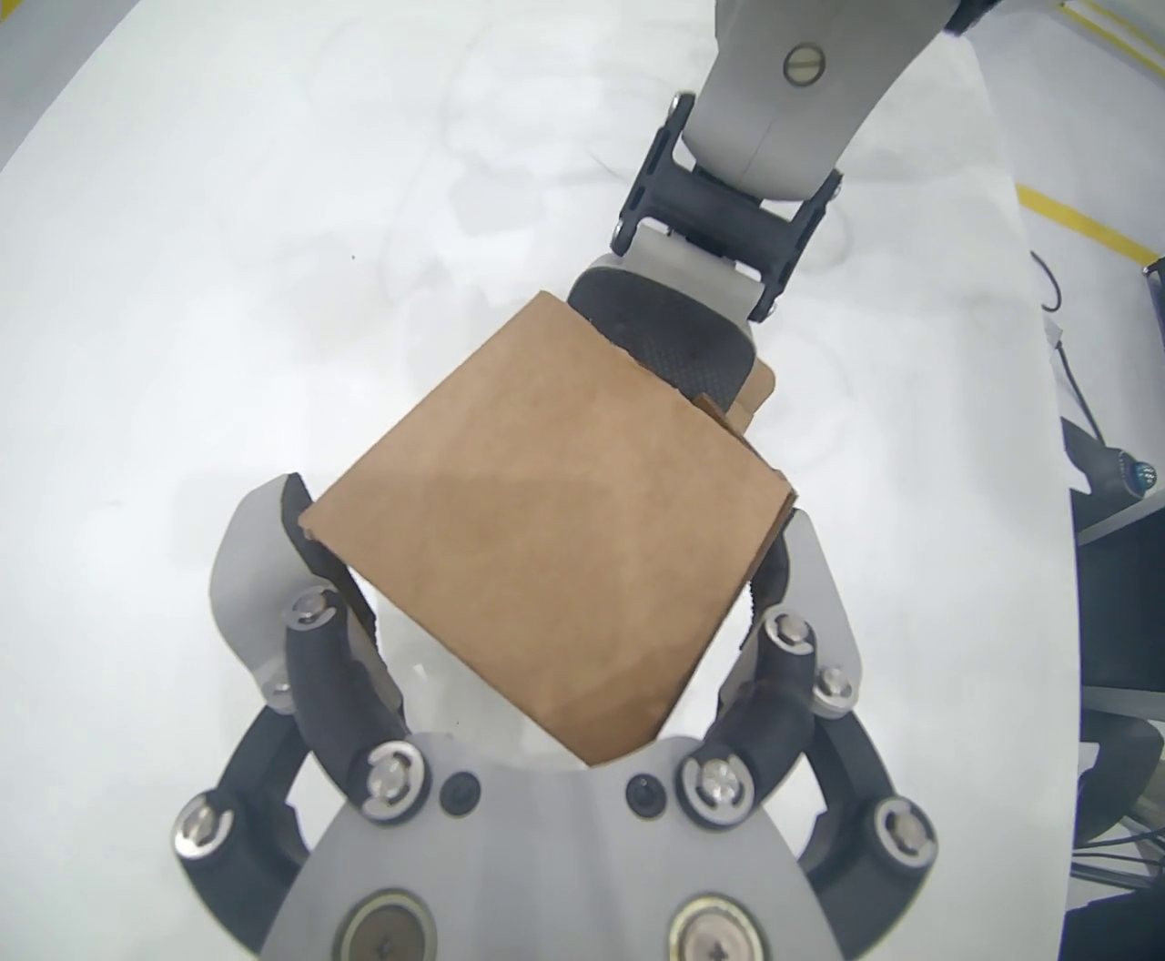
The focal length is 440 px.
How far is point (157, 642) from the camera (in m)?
0.15
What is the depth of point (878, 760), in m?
0.07
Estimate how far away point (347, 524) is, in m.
0.09
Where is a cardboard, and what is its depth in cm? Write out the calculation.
Location: (556, 515)
Edge pixels: (424, 398), (711, 636)
Span in pixels = sqrt((711 - 424)^2 + (636 - 398)^2) = 373 px
True span: about 8.2 cm
Depth = focal length * true span / span in pixels = 440 * 8.2 / 373 = 9.7 cm
